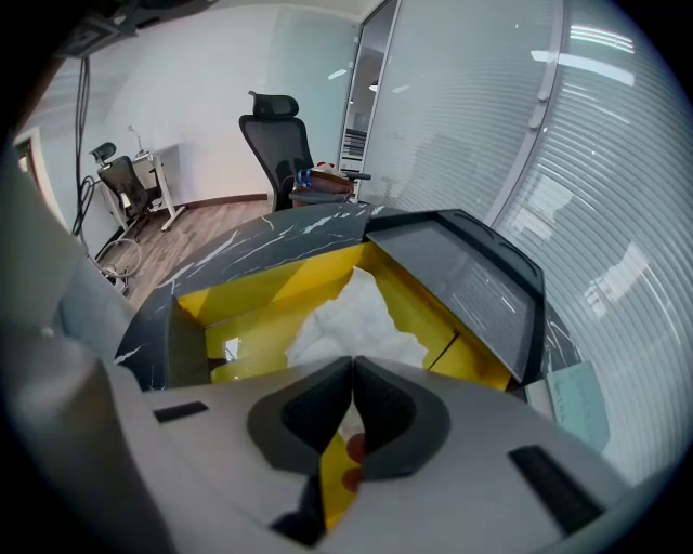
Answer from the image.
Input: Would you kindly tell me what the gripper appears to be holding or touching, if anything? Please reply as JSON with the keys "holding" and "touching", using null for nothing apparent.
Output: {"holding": null, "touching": null}
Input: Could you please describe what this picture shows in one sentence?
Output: A gripper is positioned over an open box with a yellow interior and a crumpled white item inside, on a dark marble-patterned table in an office with mesh chairs and glass partitions.
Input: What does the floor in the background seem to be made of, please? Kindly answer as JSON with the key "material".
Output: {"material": "wood"}
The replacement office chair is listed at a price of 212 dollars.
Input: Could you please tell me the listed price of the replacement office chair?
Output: 212 dollars
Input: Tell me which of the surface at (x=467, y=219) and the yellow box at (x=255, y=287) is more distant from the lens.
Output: the surface at (x=467, y=219)
